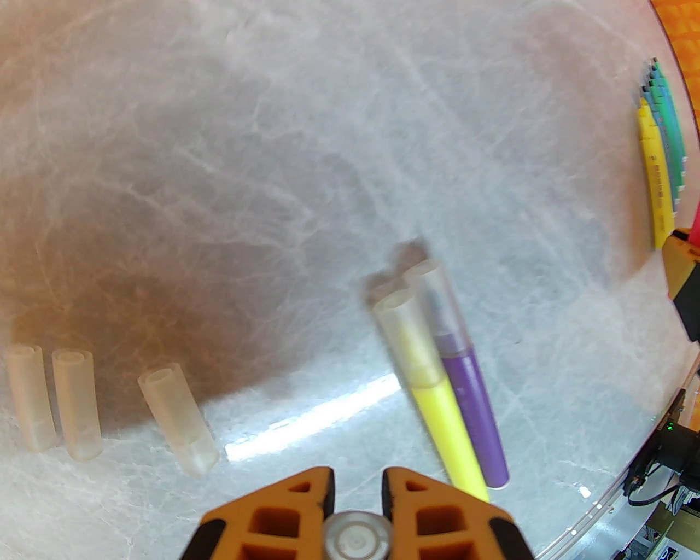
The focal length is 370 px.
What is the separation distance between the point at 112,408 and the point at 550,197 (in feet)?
0.692

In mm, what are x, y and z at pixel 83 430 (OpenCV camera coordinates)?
(-87, 45, 89)

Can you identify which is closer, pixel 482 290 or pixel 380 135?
pixel 380 135

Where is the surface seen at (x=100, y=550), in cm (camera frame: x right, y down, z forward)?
(-11.4, 11.8, 10.2)

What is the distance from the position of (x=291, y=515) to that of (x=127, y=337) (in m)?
0.076

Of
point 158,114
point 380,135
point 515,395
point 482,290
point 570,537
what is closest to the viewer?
point 158,114

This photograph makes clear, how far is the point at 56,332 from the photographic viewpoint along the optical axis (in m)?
0.091

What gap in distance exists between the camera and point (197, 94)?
0.097 m

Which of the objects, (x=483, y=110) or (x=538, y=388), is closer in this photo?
(x=483, y=110)

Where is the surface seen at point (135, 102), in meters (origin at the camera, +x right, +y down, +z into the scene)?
(-0.068, -0.062, 0.090)

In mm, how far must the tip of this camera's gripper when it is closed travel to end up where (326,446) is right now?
44

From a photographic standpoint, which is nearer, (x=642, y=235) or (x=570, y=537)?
(x=642, y=235)

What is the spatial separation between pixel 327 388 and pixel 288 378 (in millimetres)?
15

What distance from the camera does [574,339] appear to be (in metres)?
0.185

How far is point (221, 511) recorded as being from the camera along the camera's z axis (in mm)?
62

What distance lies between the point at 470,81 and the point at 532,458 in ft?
0.699

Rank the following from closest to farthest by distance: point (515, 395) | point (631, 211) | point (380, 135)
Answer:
point (380, 135), point (515, 395), point (631, 211)

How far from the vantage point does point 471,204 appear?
0.463 feet

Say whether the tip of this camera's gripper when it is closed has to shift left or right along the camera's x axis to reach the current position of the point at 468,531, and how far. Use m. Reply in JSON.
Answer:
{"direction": "right", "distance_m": 0.029}

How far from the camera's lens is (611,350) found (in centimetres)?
21.0

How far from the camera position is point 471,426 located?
147mm

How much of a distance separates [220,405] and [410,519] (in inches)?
3.07

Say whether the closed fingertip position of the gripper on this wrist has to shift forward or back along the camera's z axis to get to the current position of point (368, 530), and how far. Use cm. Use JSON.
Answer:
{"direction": "back", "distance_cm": 3.0}

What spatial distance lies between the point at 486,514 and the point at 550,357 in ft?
0.467

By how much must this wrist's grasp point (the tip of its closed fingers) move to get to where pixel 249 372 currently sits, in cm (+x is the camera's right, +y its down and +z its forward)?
(-2.8, -1.9, 2.7)

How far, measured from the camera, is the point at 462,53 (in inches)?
5.09

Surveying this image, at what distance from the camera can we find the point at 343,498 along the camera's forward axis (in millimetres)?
141
